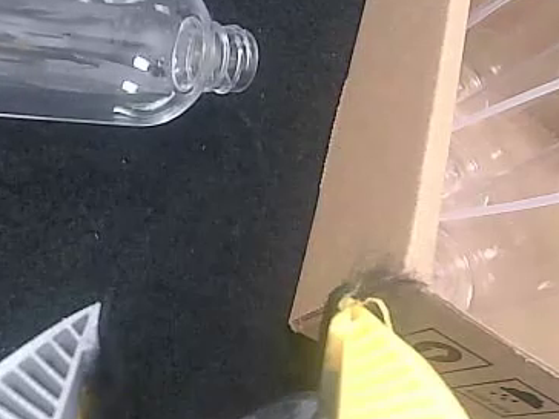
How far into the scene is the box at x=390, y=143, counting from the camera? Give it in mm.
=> Looks like 209 mm.
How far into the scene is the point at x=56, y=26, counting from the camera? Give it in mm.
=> Looks like 160 mm.
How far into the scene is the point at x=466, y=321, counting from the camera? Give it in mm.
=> Looks like 177 mm.
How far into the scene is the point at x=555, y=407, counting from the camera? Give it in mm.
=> Looks like 204 mm.
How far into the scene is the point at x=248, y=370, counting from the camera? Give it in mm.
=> Looks like 194 mm.
